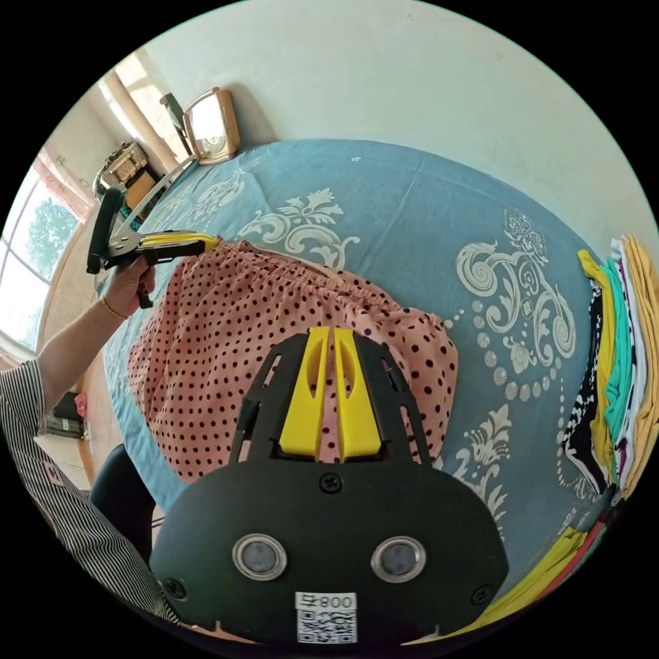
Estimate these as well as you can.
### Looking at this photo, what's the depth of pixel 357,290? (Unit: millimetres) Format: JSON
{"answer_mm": 250}

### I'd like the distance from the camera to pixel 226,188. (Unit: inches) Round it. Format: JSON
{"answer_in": 19}

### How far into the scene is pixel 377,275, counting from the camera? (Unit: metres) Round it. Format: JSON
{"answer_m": 0.27}

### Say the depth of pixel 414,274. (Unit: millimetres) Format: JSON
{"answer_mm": 260}

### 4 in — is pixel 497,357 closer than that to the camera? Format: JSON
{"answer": false}

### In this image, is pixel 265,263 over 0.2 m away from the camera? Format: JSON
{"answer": true}

